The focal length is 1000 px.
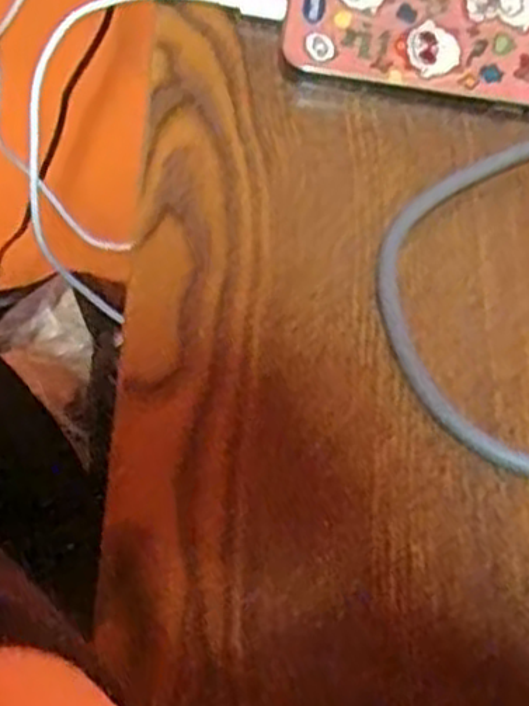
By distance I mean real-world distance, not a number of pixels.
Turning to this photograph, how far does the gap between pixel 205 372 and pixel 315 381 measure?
0.035 meters

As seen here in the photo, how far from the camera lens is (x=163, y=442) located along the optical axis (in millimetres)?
304

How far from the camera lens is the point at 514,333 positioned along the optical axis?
0.340 meters

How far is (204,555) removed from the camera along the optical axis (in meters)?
0.289

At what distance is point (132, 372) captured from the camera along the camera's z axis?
0.315 meters

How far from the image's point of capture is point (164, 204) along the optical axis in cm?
34.2

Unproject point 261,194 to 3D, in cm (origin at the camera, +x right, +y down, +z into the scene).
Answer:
(-0.1, -5.5, 35.3)

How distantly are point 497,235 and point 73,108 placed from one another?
1.380 ft

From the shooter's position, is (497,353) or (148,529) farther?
(497,353)

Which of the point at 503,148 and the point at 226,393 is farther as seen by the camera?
the point at 503,148

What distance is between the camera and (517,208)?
0.363 m

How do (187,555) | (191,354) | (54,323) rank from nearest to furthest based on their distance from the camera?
(187,555), (191,354), (54,323)

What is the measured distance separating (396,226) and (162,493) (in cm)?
12.5

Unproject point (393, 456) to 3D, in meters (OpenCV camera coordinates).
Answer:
(0.039, 0.032, 0.313)

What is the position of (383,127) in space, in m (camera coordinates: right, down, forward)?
(0.043, -0.082, 0.373)

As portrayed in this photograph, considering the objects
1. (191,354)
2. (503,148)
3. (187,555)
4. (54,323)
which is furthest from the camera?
(54,323)

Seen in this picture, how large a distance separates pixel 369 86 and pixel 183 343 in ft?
0.423

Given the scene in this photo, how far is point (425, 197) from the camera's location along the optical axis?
0.354 meters

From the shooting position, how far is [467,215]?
35.7cm

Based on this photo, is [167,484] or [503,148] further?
[503,148]

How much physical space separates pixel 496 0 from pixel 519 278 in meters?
0.120

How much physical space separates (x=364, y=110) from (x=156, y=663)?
214 millimetres

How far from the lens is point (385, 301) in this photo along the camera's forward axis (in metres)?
0.338
